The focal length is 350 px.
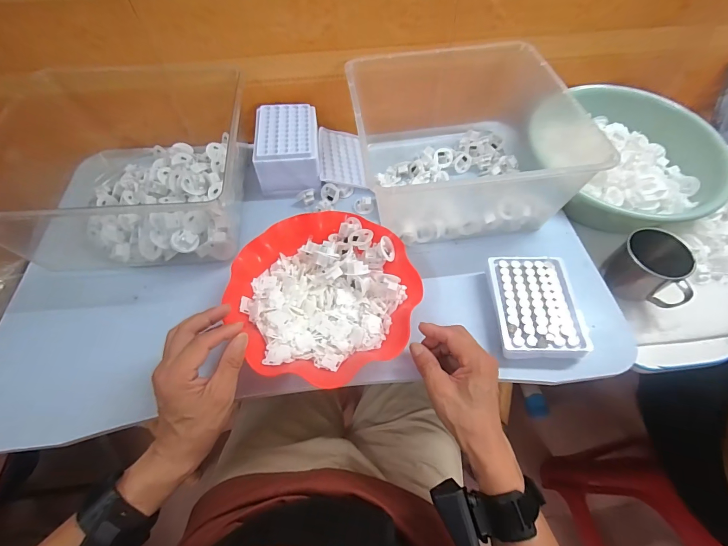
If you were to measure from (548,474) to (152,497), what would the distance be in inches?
37.28

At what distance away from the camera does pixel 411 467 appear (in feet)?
1.484

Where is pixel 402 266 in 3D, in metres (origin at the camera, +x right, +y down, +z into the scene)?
(0.048, -0.008, 0.433)

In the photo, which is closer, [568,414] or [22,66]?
[22,66]

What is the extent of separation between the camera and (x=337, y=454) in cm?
47.8

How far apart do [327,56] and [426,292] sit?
0.404m

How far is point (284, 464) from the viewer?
452mm

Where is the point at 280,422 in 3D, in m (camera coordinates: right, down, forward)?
(-0.123, 0.221, 0.510)

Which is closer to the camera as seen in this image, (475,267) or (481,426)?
(481,426)

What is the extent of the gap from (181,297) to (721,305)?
0.781 meters

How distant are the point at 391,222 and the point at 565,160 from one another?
1.100ft

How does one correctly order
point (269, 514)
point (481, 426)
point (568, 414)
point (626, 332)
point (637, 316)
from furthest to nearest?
point (568, 414), point (637, 316), point (626, 332), point (269, 514), point (481, 426)

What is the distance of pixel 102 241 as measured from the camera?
0.473 meters

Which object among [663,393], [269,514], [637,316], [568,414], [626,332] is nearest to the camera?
[269,514]

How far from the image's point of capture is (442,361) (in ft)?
1.325

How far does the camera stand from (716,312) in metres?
0.501

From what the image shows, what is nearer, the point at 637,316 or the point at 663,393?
the point at 637,316

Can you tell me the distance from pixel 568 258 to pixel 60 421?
0.672 meters

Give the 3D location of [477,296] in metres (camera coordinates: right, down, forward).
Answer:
(0.155, 0.032, 0.473)

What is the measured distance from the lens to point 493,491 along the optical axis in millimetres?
324

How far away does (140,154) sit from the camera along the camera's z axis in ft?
2.004

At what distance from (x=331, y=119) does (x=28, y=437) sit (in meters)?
0.609

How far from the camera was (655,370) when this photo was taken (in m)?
0.478
